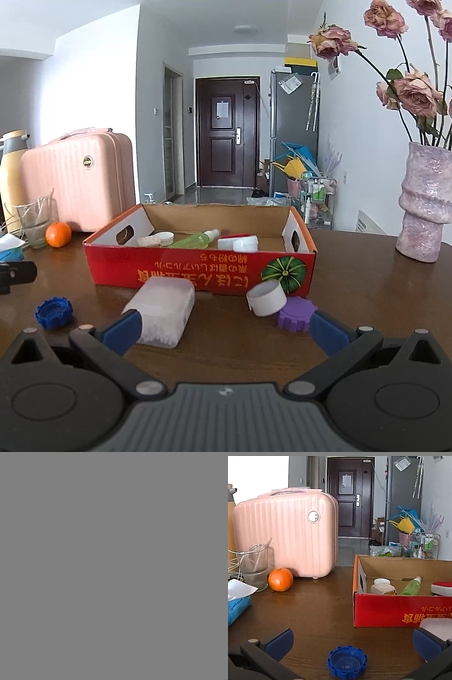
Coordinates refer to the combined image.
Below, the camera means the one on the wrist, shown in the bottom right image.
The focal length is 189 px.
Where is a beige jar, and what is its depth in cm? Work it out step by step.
Location: (382, 588)
Endpoints: (371, 586), (393, 586)
Size in pixels = 393 - 371 = 22 px
Real size ~ 5.1 cm
Distance from the camera = focal length * real size / size in pixels = 189 * 5.1 / 22 = 43.8 cm
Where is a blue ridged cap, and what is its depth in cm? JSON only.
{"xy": [347, 663], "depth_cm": 25.0}
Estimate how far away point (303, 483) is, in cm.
295.5
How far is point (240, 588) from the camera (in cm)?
34.2
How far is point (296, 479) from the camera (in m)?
2.583
